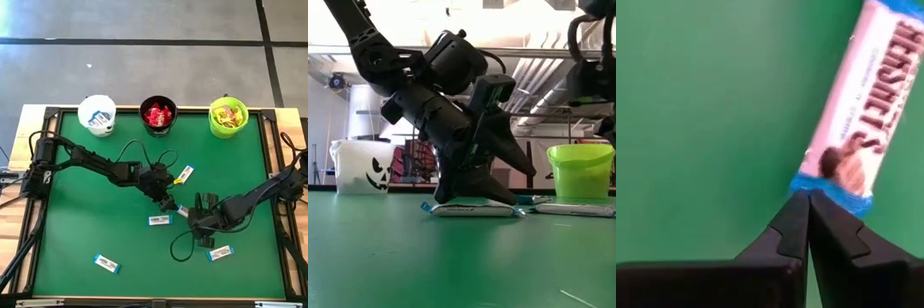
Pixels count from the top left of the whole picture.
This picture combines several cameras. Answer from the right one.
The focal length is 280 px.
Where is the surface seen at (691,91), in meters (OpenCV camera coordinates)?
(-0.031, -0.025, 0.112)

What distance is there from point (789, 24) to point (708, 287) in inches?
4.08

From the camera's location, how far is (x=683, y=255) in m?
0.115

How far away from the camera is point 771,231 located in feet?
0.231

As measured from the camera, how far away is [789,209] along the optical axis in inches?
3.35

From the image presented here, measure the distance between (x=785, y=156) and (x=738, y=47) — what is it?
4.7cm

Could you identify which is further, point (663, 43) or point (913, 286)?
point (663, 43)

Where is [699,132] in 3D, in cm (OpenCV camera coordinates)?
(-2.8, -0.9, 11.3)

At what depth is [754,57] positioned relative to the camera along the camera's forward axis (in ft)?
0.366

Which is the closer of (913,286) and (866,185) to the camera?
(913,286)

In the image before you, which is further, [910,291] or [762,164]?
[762,164]

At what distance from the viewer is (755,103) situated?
0.369ft

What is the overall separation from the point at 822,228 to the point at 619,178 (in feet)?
0.274

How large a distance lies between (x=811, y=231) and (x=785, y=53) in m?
0.070

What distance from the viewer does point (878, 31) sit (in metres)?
0.103

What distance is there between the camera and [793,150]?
0.113m

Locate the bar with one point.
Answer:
(870,108)

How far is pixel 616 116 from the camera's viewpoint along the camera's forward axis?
11.2 cm
